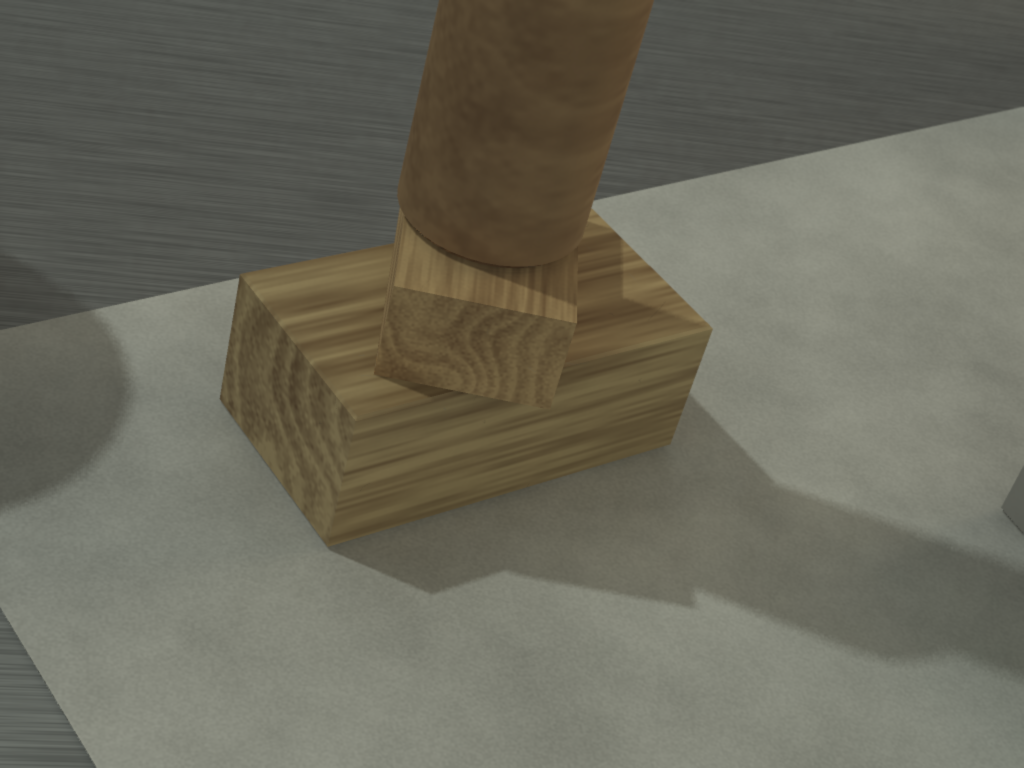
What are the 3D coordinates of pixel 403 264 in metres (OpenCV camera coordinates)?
(-0.019, -0.021, 0.330)

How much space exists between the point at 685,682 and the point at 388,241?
138 millimetres

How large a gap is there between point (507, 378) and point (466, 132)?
1.82 inches

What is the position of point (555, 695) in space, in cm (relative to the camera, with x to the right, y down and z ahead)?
(0.8, 5.6, 33.1)

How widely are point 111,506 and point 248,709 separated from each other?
0.053m

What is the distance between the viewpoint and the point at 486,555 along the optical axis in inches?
13.97

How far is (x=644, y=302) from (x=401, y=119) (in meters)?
0.123

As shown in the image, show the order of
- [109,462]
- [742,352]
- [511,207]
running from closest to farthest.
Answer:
1. [511,207]
2. [109,462]
3. [742,352]

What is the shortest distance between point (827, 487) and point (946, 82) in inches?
8.18

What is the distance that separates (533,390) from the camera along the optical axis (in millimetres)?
338

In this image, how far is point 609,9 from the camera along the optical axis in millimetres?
304

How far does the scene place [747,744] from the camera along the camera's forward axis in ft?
1.090

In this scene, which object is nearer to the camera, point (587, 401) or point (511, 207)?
point (511, 207)

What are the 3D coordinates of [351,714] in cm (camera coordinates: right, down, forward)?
(-2.8, 5.7, 31.7)

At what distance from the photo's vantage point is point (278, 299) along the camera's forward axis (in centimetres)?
34.8

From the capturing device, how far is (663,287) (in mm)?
379

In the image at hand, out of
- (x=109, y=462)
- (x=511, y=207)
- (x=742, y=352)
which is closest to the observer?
(x=511, y=207)

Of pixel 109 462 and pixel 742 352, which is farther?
pixel 742 352

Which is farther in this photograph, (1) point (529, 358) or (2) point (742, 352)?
(2) point (742, 352)

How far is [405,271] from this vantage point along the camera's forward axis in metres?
0.328

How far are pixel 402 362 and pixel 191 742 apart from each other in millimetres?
77

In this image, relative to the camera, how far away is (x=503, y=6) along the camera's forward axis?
0.995 feet

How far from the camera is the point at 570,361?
353mm
